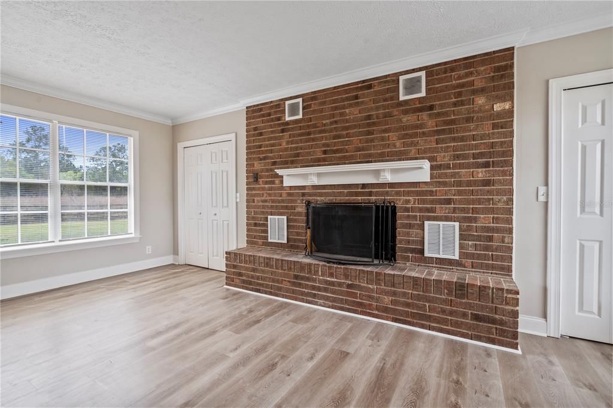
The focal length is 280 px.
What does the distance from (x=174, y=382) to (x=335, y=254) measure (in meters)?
1.93

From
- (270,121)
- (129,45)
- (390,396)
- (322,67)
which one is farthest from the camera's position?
(270,121)

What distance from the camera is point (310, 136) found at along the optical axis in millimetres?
3586

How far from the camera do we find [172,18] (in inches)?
87.1

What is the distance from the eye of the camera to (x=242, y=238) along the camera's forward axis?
4.33 metres

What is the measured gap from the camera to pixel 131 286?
149 inches

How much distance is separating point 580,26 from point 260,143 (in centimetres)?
341

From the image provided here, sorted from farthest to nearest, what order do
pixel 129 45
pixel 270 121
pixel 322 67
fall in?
pixel 270 121, pixel 322 67, pixel 129 45

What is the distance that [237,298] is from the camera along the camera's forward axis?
3.40 metres

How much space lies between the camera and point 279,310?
10.0 feet

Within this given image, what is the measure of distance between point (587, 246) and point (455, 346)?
1.39 meters

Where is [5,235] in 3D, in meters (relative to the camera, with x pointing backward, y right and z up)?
(-3.31, -3.52, -0.37)

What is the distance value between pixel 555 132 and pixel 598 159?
376 mm

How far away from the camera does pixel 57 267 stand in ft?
12.2

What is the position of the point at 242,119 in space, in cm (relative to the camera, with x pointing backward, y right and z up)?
(-429, -97, 127)

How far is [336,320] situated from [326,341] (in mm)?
423

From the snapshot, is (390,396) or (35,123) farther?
(35,123)

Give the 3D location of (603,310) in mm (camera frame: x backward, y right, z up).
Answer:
(-2305, 2413, -869)

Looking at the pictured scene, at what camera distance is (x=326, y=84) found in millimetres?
3416

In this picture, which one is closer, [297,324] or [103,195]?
[297,324]

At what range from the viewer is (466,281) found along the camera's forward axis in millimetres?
2412

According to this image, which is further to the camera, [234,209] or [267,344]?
[234,209]

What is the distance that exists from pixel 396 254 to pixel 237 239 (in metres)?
2.44
